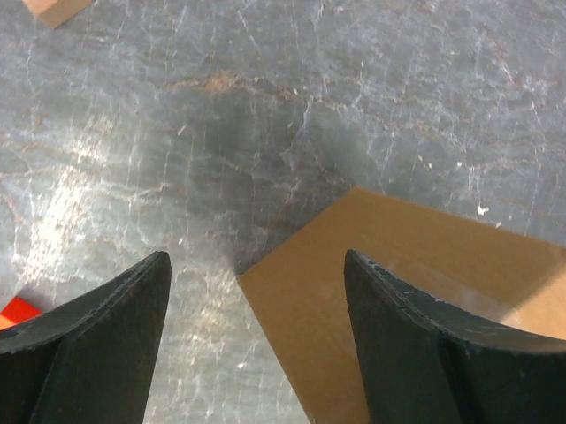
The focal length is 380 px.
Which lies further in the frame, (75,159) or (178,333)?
(178,333)

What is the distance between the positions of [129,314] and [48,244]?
0.164 meters

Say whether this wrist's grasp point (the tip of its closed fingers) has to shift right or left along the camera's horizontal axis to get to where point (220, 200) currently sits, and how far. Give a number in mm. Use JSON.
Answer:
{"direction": "left", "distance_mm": 31}

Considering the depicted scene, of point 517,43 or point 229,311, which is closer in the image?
point 229,311

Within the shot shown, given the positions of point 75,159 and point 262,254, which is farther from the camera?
point 262,254

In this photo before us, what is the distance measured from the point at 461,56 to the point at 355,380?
0.250 m

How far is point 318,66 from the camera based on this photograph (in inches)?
10.06

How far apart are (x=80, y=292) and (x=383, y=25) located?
268 millimetres

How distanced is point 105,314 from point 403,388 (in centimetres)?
7.2

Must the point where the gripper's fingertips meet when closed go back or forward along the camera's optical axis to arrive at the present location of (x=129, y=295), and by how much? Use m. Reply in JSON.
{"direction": "back", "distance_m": 0.049}

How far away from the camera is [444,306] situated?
94mm

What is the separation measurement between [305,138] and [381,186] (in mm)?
70

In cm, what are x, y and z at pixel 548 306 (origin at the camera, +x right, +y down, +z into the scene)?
(8.9, 3.2, 13.2)

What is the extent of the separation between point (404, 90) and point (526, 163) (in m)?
0.131

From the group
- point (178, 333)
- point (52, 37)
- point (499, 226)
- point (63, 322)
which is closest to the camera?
point (63, 322)

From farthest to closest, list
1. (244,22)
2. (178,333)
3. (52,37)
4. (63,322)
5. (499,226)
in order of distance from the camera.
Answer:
1. (499,226)
2. (178,333)
3. (244,22)
4. (52,37)
5. (63,322)

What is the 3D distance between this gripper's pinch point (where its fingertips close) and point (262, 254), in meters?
0.121

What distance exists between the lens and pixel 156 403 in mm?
269

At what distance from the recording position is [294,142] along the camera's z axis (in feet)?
0.856

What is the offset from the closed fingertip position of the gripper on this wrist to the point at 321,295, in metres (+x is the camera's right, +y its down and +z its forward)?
(0.030, 0.024, 0.048)

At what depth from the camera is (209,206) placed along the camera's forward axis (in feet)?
0.826

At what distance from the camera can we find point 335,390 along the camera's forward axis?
0.141m

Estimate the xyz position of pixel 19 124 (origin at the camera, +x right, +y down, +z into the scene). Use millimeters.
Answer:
(-152, -51, 209)

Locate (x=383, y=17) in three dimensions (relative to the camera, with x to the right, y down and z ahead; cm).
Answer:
(6.7, -13.2, 26.2)

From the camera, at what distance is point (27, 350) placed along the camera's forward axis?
58mm

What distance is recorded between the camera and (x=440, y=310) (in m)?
0.091

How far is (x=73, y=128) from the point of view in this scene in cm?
21.8
